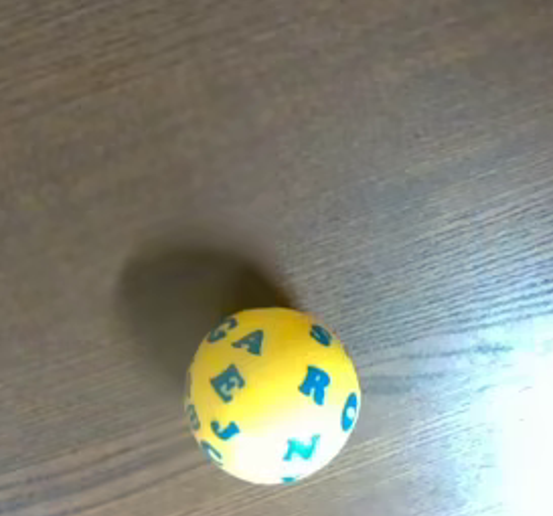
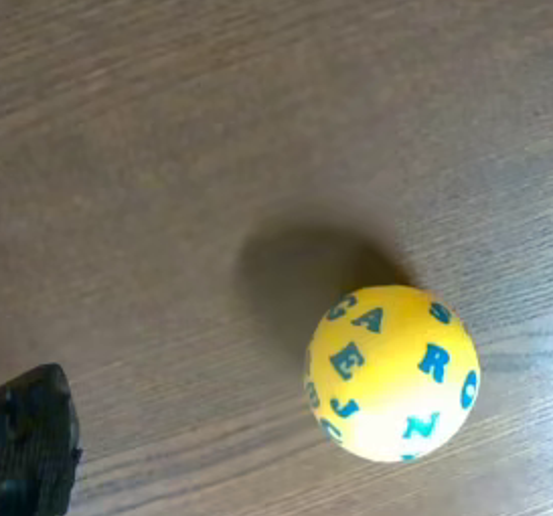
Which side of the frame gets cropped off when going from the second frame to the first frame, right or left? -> Left
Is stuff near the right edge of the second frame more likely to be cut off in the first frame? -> No
